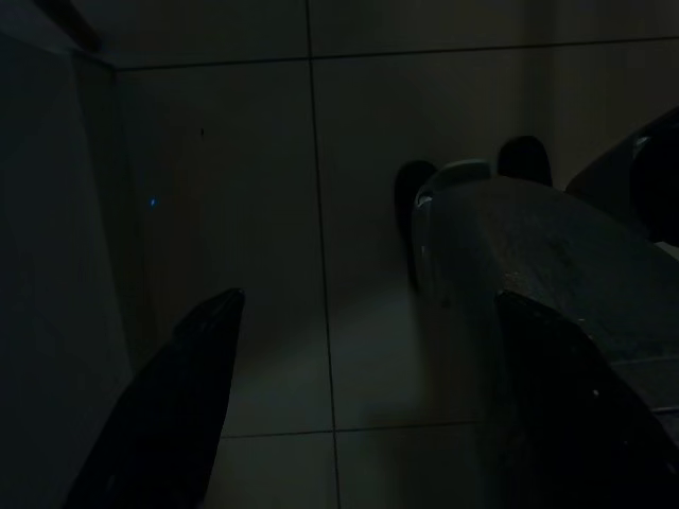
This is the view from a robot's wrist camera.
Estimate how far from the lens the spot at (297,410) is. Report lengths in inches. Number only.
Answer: 28.4
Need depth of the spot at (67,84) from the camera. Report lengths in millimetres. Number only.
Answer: 501
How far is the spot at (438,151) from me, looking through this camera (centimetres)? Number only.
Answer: 60.1
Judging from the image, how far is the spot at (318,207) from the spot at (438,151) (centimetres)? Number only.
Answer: 18.8
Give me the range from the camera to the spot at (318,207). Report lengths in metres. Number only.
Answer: 0.618
